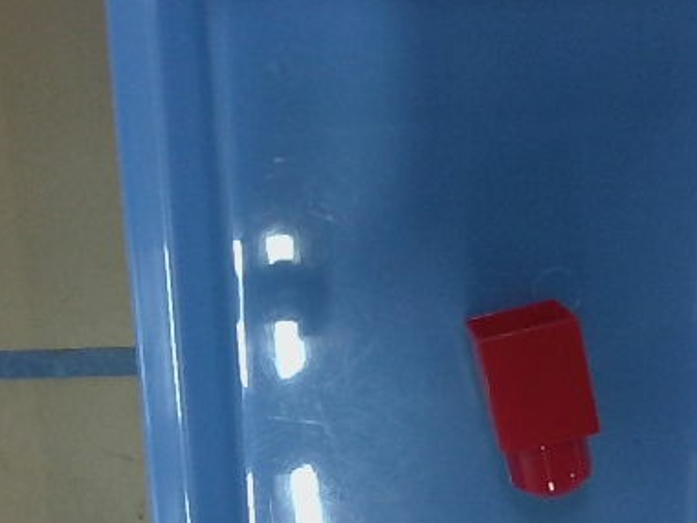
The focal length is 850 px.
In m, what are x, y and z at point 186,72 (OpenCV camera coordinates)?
(-0.046, -0.053, 0.247)

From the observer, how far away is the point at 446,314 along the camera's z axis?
0.268 m

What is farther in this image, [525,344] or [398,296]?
[398,296]

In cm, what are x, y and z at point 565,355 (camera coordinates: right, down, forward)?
(6.2, 2.7, 24.1)

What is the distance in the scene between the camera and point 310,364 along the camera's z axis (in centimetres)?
26.9

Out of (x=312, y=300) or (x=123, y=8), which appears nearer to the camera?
(x=123, y=8)

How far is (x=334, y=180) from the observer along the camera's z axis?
0.263m

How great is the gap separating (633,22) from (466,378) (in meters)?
0.119

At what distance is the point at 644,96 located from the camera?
0.260m

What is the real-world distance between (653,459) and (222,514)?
0.462 feet

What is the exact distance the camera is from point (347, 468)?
0.895 ft

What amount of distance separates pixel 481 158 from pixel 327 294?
63 mm

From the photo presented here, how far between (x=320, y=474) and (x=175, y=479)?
0.175 ft

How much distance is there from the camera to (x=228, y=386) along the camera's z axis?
264 mm

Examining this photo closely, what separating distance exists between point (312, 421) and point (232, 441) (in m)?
0.026

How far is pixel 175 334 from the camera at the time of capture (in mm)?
234

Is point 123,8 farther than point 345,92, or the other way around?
point 345,92

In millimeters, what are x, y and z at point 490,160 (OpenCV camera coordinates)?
(44, -31, 263)

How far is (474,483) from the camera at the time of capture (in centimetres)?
27.4

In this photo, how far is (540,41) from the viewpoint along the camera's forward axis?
0.848ft

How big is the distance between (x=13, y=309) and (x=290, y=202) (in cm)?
9.4
